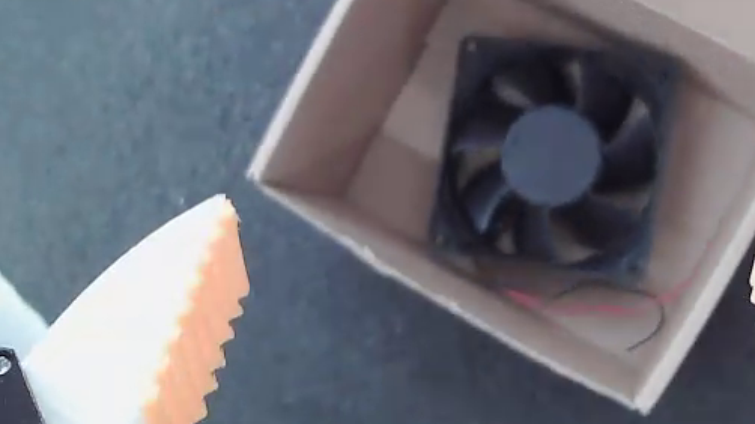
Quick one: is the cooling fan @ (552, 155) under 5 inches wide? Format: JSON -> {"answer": true}
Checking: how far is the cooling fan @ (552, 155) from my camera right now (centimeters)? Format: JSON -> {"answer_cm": 34.0}
